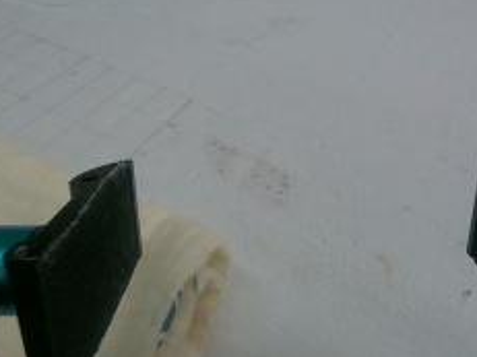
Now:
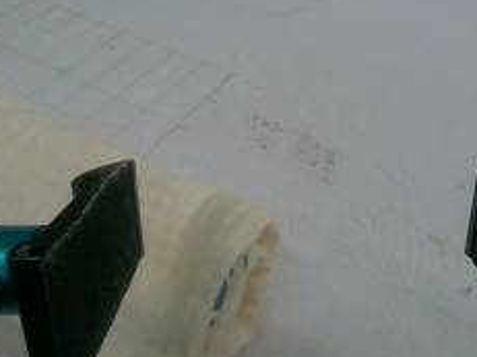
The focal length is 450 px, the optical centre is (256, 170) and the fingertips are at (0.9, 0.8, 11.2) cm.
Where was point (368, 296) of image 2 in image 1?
[317, 315]
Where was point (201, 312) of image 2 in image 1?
[149, 334]
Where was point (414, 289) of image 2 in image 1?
[360, 308]
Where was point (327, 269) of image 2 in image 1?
[278, 289]
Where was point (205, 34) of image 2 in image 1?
[167, 60]
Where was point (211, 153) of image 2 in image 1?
[169, 178]
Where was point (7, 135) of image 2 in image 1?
out of view
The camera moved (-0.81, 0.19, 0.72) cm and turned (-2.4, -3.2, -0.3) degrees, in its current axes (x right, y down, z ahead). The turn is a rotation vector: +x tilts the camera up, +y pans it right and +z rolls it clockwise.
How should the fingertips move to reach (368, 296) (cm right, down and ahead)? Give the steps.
Match in image 1: (317, 315)
Lens distortion: small
With the camera's turn undone = (317, 315) rotated by (2.4, 3.2, 0.3) degrees = (341, 296)
Disparity in x = 341 - 368 = -27 px
Pixels from centre = 341 - 256 = 85 px
Depth = (focal length · move right - pixels from centre · move ahead) / disparity = (450 · (-0.81) - 85 · 0.72) / (-27) = (-364.5 - 61.2) / (-27) = -425.7 / (-27) = 15.8 cm
Right of the camera = (x - centre x) · depth / focal length = (368 - 256) · 15.8 / 450 = 3.9 cm
Down from the camera = (y - centre y) · depth / focal length = (296 - 170) · 15.8 / 450 = 4.4 cm
From the fingertips = (right, down, depth) - fingertips = (3.9, 4.4, 15.8) - (0.9, 0.8, 11.2) = (3.0, 3.6, 4.6) cm
Would closing now pinch that exact spot? no
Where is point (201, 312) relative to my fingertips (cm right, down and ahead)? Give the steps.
Match in image 1: (149, 334)
Lens distortion: small
With the camera's turn undone = (149, 334) rotated by (2.4, 3.2, 0.3) degrees = (176, 311)
Disparity in x = 176 - 201 = -25 px
Pixels from centre = 176 - 256 = -80 px
Depth = (focal length · move right - pixels from centre · move ahead) / disparity = (450 · (-0.81) - (-80) · 0.72) / (-25) = (-364.5 - (-57.6)) / (-25) = -306.9 / (-25) = 12.3 cm
Right of the camera = (x - centre x) · depth / focal length = (201 - 256) · 12.3 / 450 = -1.5 cm
Down from the camera = (y - centre y) · depth / focal length = (312 - 170) · 12.3 / 450 = 3.9 cm
From the fingertips = (right, down, depth) - fingertips = (-1.5, 3.9, 12.3) - (0.9, 0.8, 11.2) = (-2.4, 3.1, 1.1) cm
Would closing now pinch that exact spot? no
